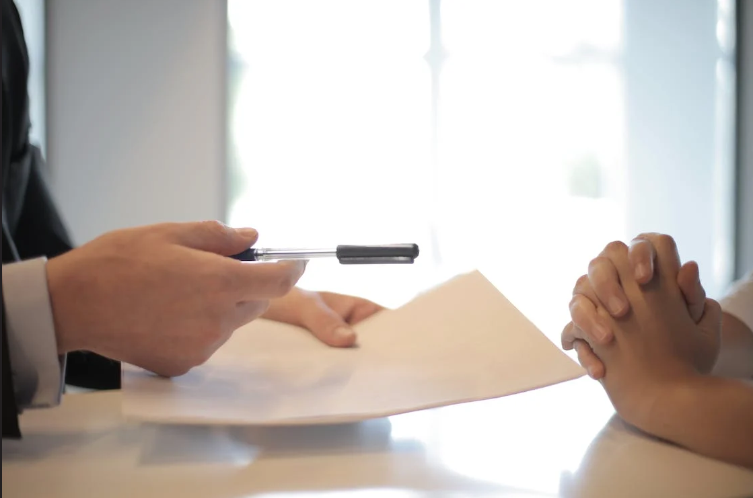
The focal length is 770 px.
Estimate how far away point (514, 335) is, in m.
0.467
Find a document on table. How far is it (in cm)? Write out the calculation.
Pixel: (367, 373)
Edge pixels: (122, 403), (548, 339)
Size in the image = √((548 - 122)² + (403 - 339)²) = 431 px
Physical size ≈ 25.4 cm
Distance = focal length · physical size / size in the image = 770 · 25.4 / 431 = 45.4 cm
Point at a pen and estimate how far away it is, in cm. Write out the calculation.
Pixel: (339, 253)
Edge pixels: (232, 256), (417, 253)
Size in the image = √((417 - 232)² + (256 - 253)²) = 185 px
Physical size ≈ 11.5 cm
Distance = focal length · physical size / size in the image = 770 · 11.5 / 185 = 47.9 cm
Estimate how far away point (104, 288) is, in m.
0.418
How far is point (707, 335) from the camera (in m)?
0.458
